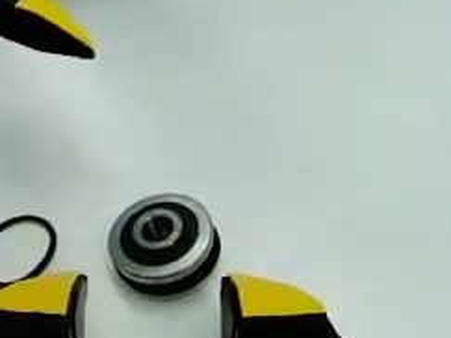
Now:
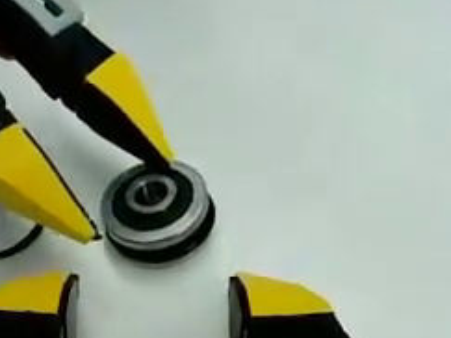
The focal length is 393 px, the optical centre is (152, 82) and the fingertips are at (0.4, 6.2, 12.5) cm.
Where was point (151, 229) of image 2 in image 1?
[158, 264]
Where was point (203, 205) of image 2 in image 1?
[208, 239]
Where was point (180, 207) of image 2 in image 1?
[186, 242]
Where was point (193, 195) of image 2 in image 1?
[199, 230]
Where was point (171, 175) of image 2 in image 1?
[177, 210]
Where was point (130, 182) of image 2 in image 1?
[137, 217]
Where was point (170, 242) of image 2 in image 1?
[177, 276]
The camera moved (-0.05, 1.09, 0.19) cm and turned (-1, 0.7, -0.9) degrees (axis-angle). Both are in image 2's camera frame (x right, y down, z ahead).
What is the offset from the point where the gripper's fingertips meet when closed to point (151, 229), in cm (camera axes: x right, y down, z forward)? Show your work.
In image 1: (158, 264)
Lens distortion: too large to triangulate
Depth by eye ≈ 13.1 cm
Right of the camera ≈ 0.0 cm
Down from the camera ≈ 5.2 cm
From the fingertips = (right, down, depth) − fingertips = (0.0, 5.2, 13.1) − (0.4, 6.2, 12.5) = (-0.4, -1.0, 0.6) cm
Would the fingertips close on that exact spot? maybe
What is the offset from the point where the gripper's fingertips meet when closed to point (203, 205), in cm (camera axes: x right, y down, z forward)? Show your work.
In image 1: (208, 239)
Lens distortion: too large to triangulate
Depth by eye ≈ 13.7 cm
Right of the camera ≈ 1.9 cm
Down from the camera ≈ 4.5 cm
From the fingertips = (right, down, depth) − fingertips = (1.9, 4.5, 13.7) − (0.4, 6.2, 12.5) = (1.5, -1.7, 1.2) cm
Would the fingertips close on that exact spot? maybe
